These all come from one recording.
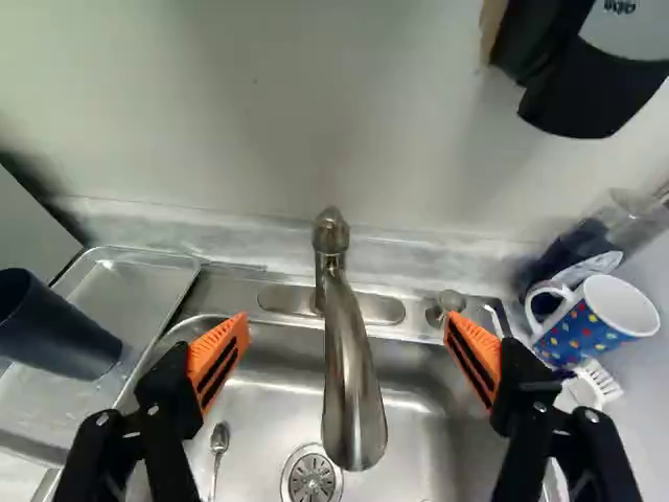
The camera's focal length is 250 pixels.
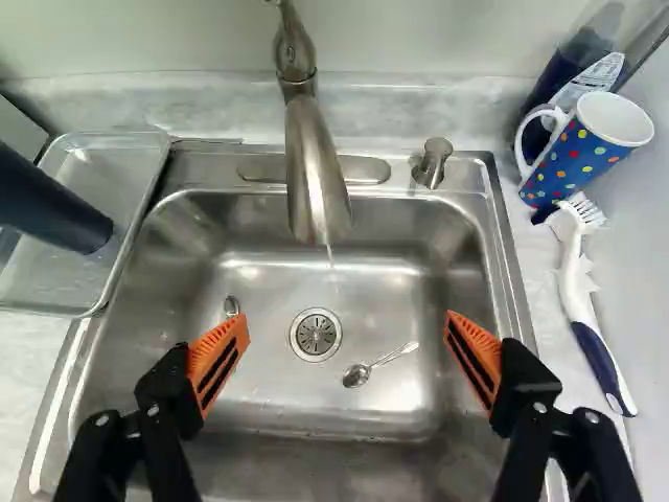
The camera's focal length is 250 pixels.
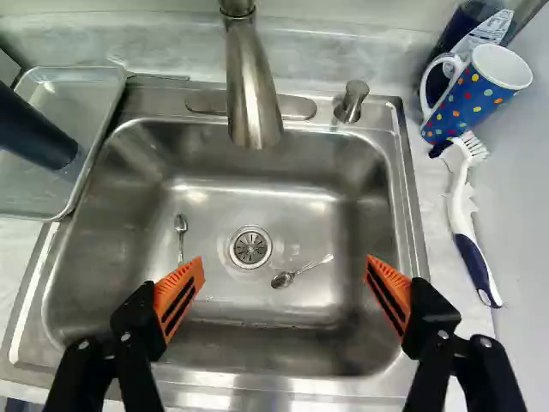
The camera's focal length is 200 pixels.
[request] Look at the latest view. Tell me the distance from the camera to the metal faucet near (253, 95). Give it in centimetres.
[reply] 17.1 cm
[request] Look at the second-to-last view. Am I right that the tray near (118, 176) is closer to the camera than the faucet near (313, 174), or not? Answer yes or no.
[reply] no
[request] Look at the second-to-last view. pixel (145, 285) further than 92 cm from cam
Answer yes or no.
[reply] no
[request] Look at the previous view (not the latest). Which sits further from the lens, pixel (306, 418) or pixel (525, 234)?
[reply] pixel (306, 418)
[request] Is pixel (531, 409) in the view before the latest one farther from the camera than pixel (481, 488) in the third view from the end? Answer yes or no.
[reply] no
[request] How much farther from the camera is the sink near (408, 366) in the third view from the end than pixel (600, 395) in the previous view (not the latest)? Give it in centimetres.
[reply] 18.9 cm
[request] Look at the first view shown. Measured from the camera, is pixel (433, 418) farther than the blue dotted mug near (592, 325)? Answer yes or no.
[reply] yes
